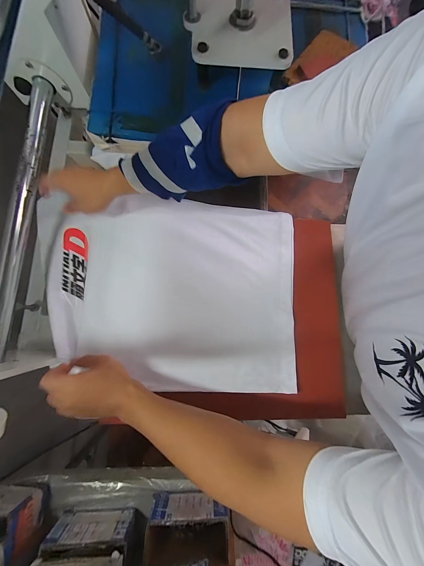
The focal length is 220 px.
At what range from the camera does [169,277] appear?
472 mm

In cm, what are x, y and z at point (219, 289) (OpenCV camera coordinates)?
(1.8, 1.5, 46.6)

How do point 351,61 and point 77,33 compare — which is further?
point 77,33

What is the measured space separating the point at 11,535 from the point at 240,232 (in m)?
0.72

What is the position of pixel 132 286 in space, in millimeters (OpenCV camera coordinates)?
(-169, 7, 481)

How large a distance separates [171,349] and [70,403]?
169 millimetres

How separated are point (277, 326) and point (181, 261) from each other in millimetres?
239

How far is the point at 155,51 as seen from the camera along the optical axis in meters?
0.47

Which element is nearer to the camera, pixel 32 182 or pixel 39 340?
pixel 32 182

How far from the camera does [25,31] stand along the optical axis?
397 mm

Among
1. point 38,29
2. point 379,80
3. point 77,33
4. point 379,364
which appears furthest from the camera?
point 77,33

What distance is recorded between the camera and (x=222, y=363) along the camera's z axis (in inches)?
17.09

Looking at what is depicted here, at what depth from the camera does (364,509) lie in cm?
18.1

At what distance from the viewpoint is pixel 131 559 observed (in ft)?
1.54

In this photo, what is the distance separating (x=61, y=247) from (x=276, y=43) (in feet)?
2.00

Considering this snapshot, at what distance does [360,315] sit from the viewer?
335 mm

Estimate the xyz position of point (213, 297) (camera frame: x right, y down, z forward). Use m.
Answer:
(0.005, 0.031, 0.463)

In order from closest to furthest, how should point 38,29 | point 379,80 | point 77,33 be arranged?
point 379,80 < point 38,29 < point 77,33

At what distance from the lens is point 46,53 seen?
1.413ft

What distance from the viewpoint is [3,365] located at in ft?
1.27

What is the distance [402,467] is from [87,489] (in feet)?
2.05

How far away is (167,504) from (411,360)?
559 millimetres

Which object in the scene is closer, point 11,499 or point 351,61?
point 351,61
